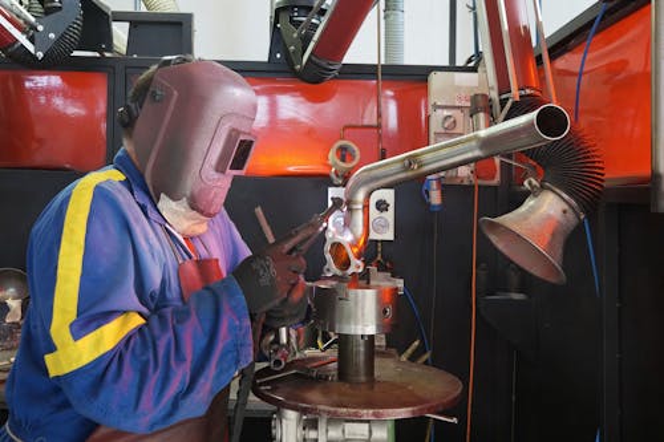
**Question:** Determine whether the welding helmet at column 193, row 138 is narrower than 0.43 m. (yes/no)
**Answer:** yes

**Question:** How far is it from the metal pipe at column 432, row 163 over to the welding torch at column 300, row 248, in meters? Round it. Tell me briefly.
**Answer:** 0.3 m or so.

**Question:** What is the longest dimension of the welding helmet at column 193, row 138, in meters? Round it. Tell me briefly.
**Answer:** Roughly 0.3 m at its longest.

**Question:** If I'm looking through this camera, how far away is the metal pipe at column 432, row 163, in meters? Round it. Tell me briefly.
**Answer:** Roughly 1.7 m.

